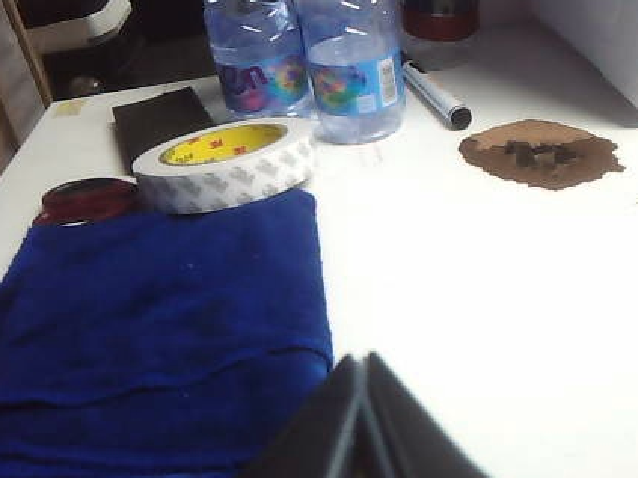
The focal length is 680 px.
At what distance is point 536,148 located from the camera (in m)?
0.44

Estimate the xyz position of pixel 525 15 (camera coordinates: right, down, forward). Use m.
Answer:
(0.196, -0.212, 0.630)

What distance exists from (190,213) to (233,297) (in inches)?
3.80

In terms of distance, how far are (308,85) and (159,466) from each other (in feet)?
1.05

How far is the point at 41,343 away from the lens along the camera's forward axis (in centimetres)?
32.4

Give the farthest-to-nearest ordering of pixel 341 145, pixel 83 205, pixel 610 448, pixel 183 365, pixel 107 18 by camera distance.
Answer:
pixel 107 18 > pixel 341 145 > pixel 83 205 > pixel 183 365 > pixel 610 448

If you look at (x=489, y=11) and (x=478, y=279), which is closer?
(x=478, y=279)

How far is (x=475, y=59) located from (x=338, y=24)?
177 millimetres

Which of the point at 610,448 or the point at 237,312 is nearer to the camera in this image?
the point at 610,448

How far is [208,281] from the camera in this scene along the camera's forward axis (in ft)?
1.14

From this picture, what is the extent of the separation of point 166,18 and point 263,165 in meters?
2.70

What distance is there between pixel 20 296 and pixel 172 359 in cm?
10.6

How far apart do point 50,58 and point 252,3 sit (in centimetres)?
202.5

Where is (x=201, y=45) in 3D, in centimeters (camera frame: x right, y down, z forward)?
(-45.8, -75.5, 267.3)

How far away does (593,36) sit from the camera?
1.613ft

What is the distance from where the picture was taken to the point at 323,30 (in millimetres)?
459

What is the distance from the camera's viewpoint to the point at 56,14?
7.435 ft

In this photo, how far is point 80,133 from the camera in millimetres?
579

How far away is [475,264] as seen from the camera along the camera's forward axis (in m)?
0.36

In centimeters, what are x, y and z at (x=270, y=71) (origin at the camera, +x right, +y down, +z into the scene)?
(-3.5, -12.2, 49.4)

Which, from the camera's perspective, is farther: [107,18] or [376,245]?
[107,18]

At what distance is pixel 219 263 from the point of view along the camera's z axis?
0.36 m

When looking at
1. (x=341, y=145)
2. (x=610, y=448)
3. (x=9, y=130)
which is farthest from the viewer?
(x=9, y=130)
